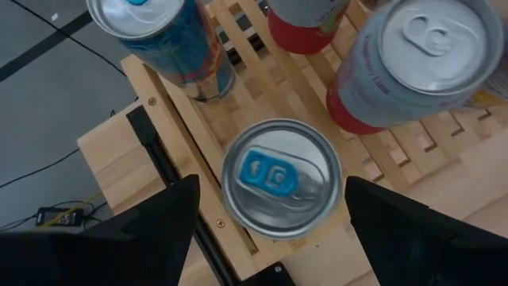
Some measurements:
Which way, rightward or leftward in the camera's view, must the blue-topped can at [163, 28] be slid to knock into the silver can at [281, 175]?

Rightward

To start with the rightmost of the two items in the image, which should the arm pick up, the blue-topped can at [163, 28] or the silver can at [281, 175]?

The silver can

